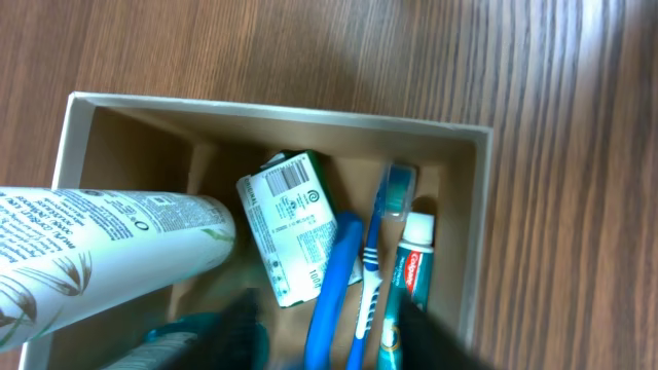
The depth of pixel (162, 39) is 26.5 cm.
In camera coordinates, pixel (388, 21) has a depth of 23.4 cm.
From where the picture was taken, pixel (170, 350) is about 17.4 cm away.
Pixel (632, 102) has a depth from the camera of 20.4 cm.
In this image, the depth of pixel (126, 101) is roughly 15.1 cm.
